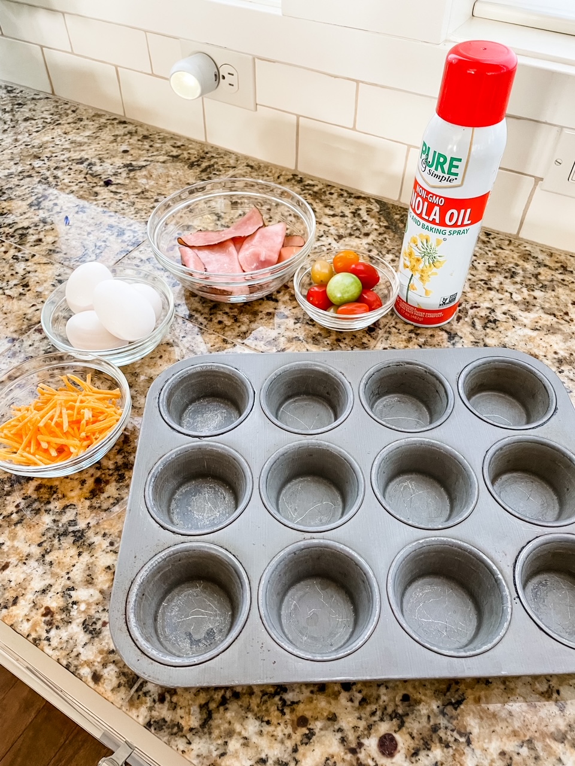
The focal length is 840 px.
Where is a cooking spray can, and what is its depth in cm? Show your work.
Position in the image: (454, 180)
Opposite edges: (419, 325), (489, 42)
Size in pixels = sqrt((489 - 419)^2 + (325 - 42)^2) = 292 px
Real size ≈ 21.6 cm
Depth = focal length * real size / size in pixels = 840 * 21.6 / 292 = 62.1 cm
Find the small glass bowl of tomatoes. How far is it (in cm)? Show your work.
Position in the image: (345, 288)
Opposite edges: (293, 284), (398, 291)
Size in pixels = sqrt((398 - 293)^2 + (291 - 284)^2) = 105 px
Real size ≈ 9.2 cm
Depth = focal length * real size / size in pixels = 840 * 9.2 / 105 = 73.6 cm
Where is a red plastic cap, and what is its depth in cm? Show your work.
Position in the image: (476, 84)
Opposite edges: (459, 124), (493, 43)
Size in pixels = sqrt((493 - 459)^2 + (124 - 43)^2) = 88 px
Real size ≈ 6.1 cm
Depth = focal length * real size / size in pixels = 840 * 6.1 / 88 = 58.2 cm
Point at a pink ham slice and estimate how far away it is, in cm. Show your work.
Position in the image: (227, 233)
Opposite edges: (185, 243), (262, 218)
Size in pixels = sqrt((262 - 185)^2 + (243 - 218)^2) = 81 px
Real size ≈ 7.6 cm
Depth = focal length * real size / size in pixels = 840 * 7.6 / 81 = 78.8 cm
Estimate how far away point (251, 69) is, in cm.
86.0
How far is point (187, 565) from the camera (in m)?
0.578
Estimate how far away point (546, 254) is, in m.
0.812
